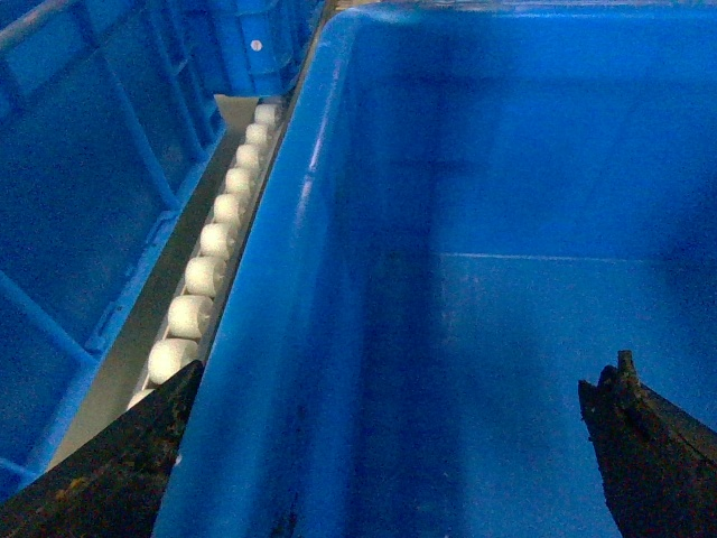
1. How far should you strafe to line up with the blue crate at x=113, y=126 in centimeters?
Left by 17.7 centimetres
2. wrist cam: the blue crate at x=113, y=126 above or below the jaws' center line, how far
(in centimeters)
Up by 0.6 centimetres
3. How far in the gripper's pointing direction does the blue crate at x=113, y=126 lie beyond the fingertips in centimeters?
23.4 centimetres
